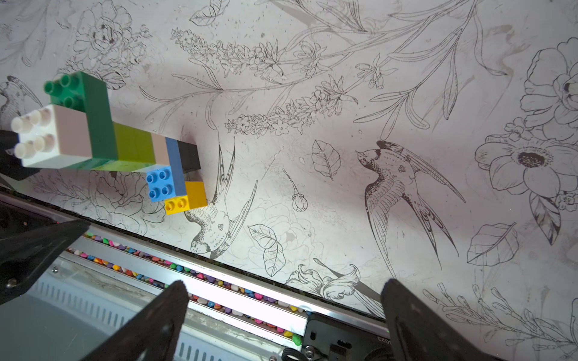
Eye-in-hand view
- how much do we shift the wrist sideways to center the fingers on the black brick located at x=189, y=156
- left 4.9 inches
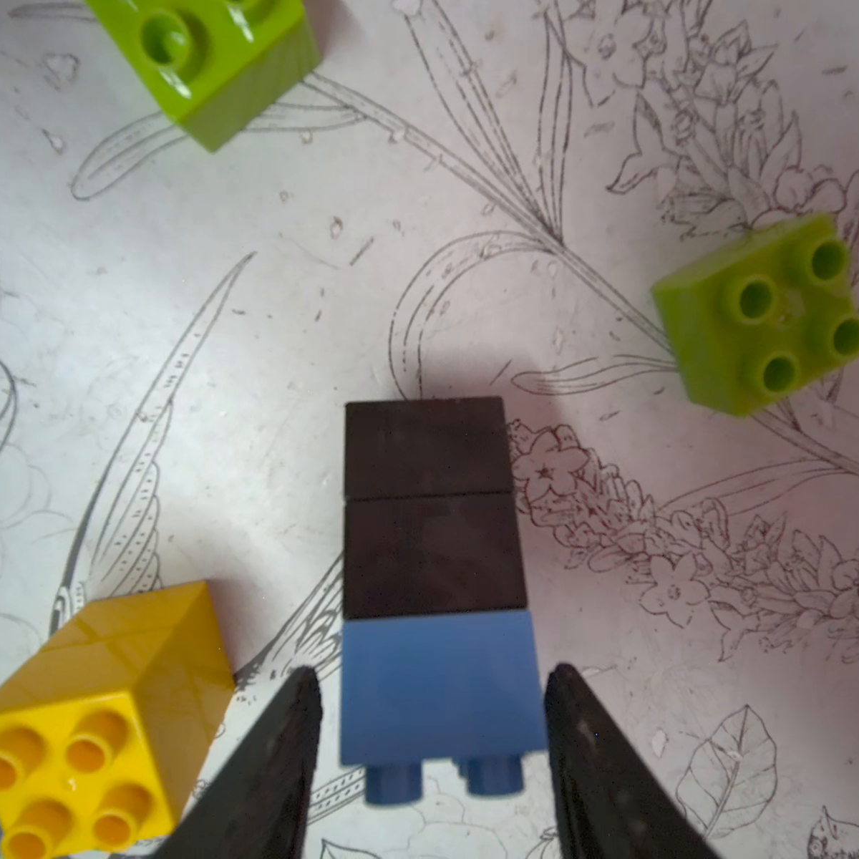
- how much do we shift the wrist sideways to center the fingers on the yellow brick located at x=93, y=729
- left 2.5 inches
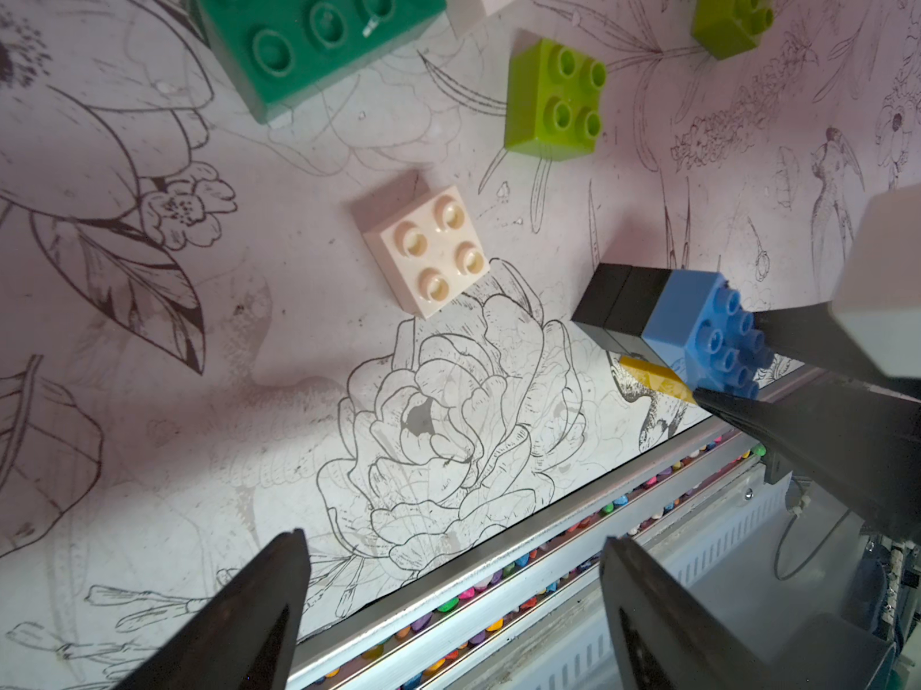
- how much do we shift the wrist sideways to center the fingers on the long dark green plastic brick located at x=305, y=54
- left 1.6 inches
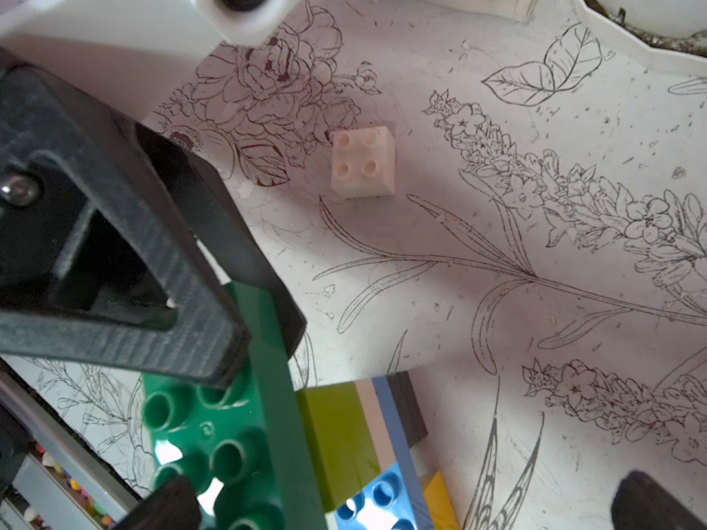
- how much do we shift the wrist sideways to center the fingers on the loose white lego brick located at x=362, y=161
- left 1.0 inches
